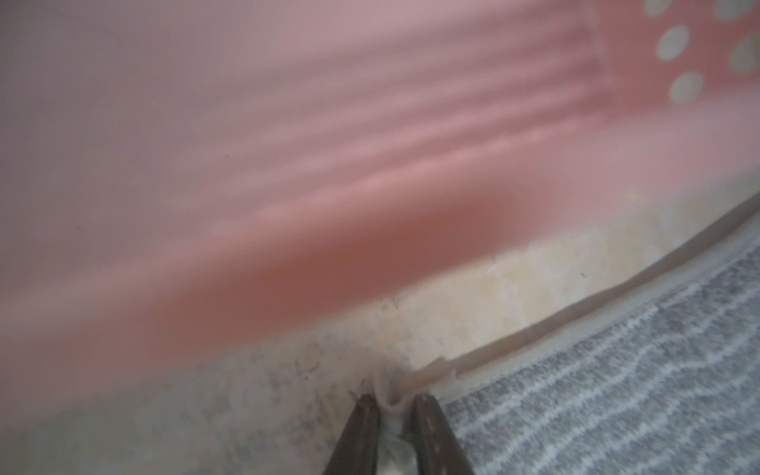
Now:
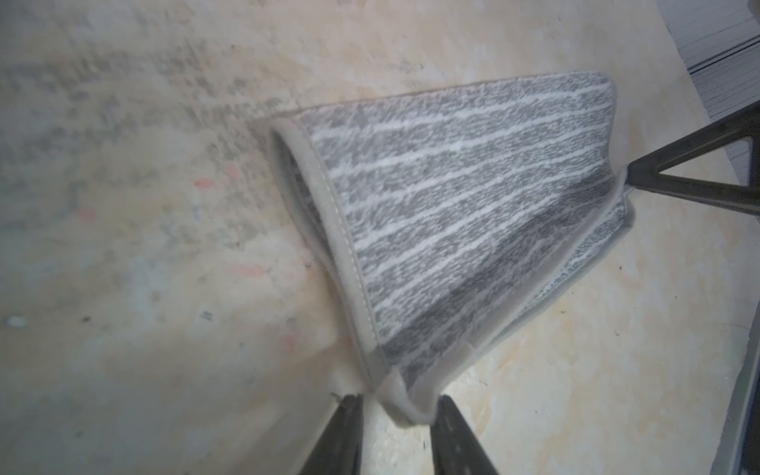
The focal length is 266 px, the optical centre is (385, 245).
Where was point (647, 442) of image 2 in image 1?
out of view
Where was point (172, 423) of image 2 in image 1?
out of view
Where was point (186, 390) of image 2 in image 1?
out of view
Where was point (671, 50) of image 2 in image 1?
out of view
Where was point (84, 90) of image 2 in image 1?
out of view
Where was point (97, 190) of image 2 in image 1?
out of view
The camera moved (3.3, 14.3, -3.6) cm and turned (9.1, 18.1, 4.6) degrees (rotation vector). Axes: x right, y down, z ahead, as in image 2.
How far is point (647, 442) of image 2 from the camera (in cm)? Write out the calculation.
Same point in image 1: out of view, so can't triangulate
Depth by eye ≈ 18.3 cm
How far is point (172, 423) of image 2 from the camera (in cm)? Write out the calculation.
Same point in image 1: out of view, so can't triangulate
Depth by eye ≈ 8.2 cm
